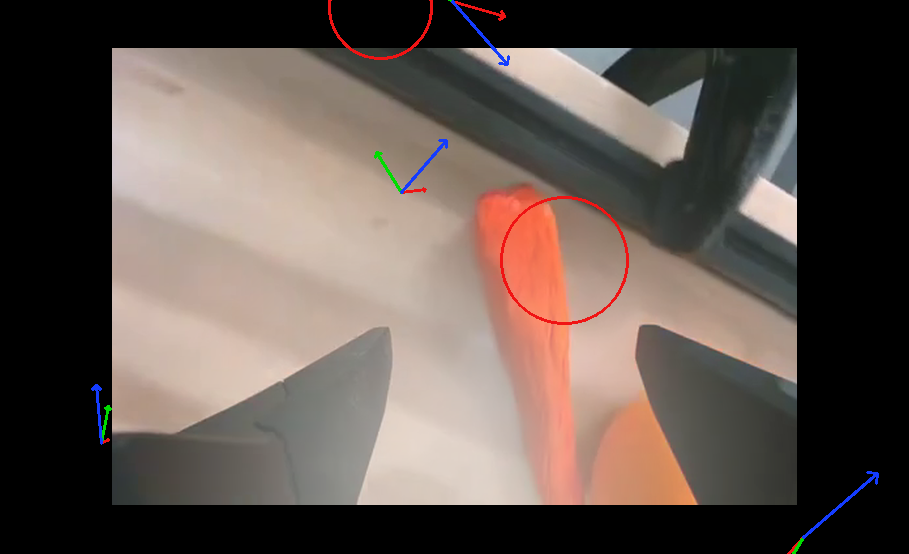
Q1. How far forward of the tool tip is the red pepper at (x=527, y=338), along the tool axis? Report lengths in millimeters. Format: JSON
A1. {"result_mm": 28}

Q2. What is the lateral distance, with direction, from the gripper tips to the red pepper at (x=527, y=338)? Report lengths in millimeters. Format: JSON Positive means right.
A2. {"right_mm": 5}

